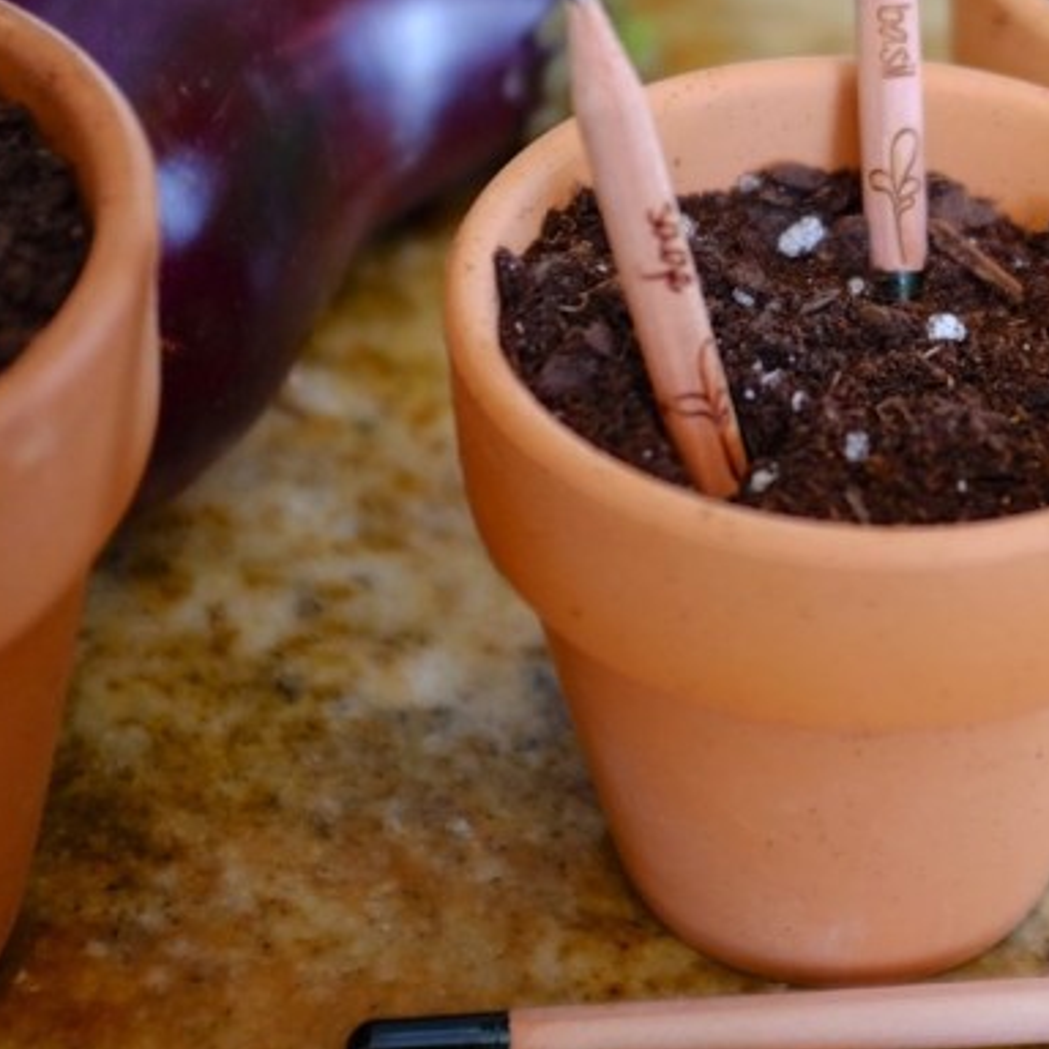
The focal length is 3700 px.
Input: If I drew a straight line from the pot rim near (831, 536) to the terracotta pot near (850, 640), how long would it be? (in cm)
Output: About 1.3 cm.
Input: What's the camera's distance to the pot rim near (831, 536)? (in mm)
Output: About 408 mm.
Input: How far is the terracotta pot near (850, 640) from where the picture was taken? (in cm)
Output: About 41.2 cm.
